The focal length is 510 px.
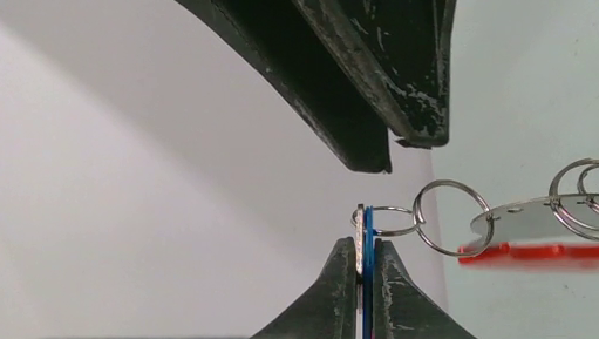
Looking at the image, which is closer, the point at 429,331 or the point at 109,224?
the point at 429,331

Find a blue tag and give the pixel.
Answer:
[368,224]

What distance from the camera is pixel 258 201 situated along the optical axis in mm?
738

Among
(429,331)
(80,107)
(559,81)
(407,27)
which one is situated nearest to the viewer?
(429,331)

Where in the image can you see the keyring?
(530, 218)

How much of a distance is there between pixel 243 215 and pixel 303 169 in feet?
0.36

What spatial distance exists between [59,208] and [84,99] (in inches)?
6.05

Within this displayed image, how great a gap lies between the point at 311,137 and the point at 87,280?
0.36m

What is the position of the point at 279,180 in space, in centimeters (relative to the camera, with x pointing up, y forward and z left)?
(-1.6, 75.2, 2.6)

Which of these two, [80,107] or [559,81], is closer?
[559,81]

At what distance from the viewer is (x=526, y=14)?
549mm

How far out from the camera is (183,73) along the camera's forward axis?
0.78 meters

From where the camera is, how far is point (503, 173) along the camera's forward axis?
0.59m

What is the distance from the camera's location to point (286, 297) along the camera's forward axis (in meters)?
0.71

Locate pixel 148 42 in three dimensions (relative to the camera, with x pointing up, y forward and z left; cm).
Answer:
(18.4, 78.0, 21.5)

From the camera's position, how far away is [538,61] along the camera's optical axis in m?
0.53

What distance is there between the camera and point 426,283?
740 mm

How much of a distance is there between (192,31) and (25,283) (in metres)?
0.41

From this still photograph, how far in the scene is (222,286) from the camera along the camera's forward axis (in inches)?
27.45
